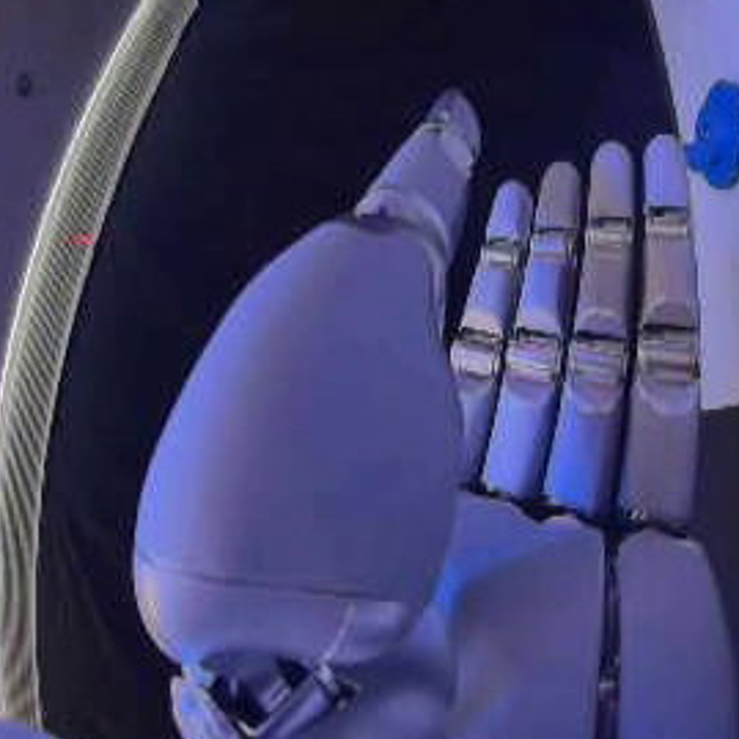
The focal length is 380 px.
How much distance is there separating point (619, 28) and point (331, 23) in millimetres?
755

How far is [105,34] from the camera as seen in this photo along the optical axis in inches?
38.32

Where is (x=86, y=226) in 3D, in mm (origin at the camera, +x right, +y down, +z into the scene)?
(-1034, -352, 1079)

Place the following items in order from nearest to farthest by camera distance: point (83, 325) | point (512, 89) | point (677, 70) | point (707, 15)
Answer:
point (707, 15) → point (677, 70) → point (512, 89) → point (83, 325)

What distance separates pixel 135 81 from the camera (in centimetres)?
110.3

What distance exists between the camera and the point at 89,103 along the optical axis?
998 mm

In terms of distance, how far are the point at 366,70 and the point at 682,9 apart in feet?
2.41

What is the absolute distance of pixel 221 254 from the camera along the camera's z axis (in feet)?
2.77

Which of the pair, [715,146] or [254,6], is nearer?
[715,146]

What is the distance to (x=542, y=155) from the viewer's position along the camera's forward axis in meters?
0.57

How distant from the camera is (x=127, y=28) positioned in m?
1.02

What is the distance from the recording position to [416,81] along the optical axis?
693 mm

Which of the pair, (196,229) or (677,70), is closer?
(677,70)

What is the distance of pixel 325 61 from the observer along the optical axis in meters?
0.81

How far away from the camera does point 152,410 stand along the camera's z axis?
2.879ft

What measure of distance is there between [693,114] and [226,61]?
1274 millimetres

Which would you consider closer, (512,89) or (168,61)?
(512,89)

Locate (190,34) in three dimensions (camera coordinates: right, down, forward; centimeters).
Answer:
(-77.0, -104.3, 114.5)

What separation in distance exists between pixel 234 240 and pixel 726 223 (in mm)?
894

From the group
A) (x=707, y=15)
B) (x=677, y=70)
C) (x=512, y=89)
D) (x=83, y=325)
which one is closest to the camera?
(x=707, y=15)

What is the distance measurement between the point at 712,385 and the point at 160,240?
46.69 inches

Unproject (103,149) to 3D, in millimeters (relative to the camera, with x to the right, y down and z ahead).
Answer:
(-1013, -588, 1071)

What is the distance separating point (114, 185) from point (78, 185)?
0.453ft
